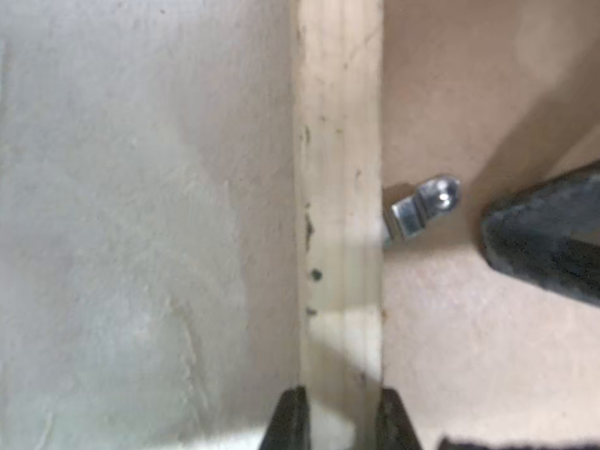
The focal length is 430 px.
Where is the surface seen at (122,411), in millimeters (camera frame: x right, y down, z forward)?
(-40, 39, 110)

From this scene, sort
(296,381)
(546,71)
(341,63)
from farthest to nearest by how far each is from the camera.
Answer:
(296,381) > (546,71) > (341,63)

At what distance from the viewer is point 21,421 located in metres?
0.11

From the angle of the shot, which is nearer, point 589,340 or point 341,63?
point 341,63

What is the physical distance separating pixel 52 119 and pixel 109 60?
0.02 meters

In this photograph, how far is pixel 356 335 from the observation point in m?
0.09

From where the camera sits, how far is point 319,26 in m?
0.07

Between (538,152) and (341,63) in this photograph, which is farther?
(538,152)

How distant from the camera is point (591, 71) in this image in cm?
9.2

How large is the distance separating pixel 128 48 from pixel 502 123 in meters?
0.08

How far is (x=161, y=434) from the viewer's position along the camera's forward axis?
0.11 metres

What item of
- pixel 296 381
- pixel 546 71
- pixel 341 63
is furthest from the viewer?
pixel 296 381

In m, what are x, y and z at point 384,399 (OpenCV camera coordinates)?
(0.017, 0.032, 0.091)

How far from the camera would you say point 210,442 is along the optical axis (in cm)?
11.4

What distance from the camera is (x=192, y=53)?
8.7cm

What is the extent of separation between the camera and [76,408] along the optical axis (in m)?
0.11

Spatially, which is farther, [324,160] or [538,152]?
[538,152]

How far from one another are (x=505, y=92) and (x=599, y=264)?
0.04 metres

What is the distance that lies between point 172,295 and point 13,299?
0.104 ft

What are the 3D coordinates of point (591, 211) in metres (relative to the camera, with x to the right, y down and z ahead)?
(0.053, -0.002, 0.075)

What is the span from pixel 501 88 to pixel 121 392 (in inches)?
4.23

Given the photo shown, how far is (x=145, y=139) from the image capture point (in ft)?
0.30

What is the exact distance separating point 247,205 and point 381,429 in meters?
0.05
